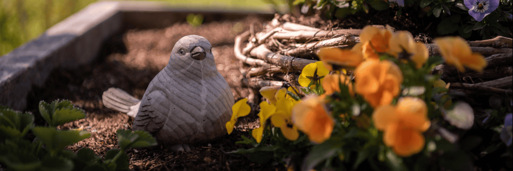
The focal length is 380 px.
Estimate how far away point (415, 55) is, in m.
0.363
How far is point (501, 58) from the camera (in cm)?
48.5
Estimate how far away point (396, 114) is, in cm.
32.2
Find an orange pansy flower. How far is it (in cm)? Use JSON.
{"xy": [403, 125], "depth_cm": 32.6}
